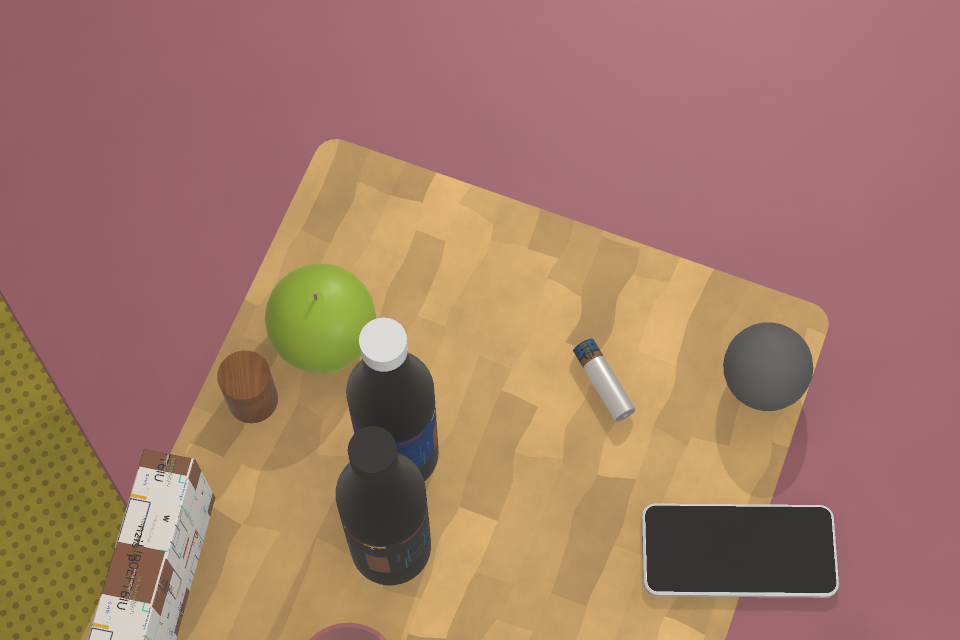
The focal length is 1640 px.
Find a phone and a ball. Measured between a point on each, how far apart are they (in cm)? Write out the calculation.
Phone: pixel (739, 550), depth ≈ 120.3 cm
Ball: pixel (768, 366), depth ≈ 119.8 cm
Gap across the image ≈ 13.7 cm
Depth gap = 120.3 − 119.8 = 0.5 cm
Total distance = √(gap across the image² + depth gap²) = √(13.7² + 0.5²) = 13.7 cm
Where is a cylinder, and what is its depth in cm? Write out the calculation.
Location: (248, 386)
Edge pixels: (223, 395), (272, 378)
Size in the image = √((272 − 223)² + (395 − 378)²) = 52 px
Physical size ≈ 3.8 cm
Depth = focal length × physical size / size in the image = 1640 × 3.8 / 52 = 119.8 cm
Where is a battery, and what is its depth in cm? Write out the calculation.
Location: (604, 380)
Edge pixels: (581, 342), (626, 416)
Size in the image = √((626 − 581)² + (416 − 342)²) = 87 px
Physical size ≈ 6.8 cm
Depth = focal length × physical size / size in the image = 1640 × 6.8 / 87 = 128.2 cm
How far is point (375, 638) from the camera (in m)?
1.100
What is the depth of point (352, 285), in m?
1.220
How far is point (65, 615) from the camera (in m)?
2.113
